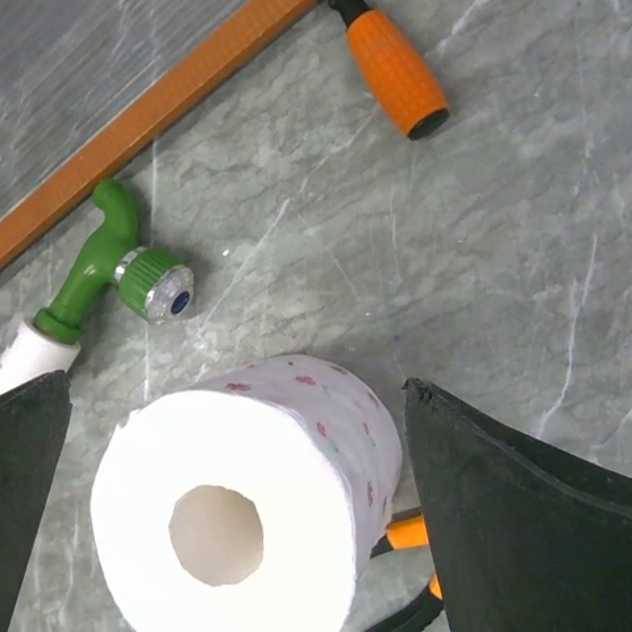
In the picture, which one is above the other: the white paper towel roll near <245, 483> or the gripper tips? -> the gripper tips
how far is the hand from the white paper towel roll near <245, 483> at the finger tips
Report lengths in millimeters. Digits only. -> 72
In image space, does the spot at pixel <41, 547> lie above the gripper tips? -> no
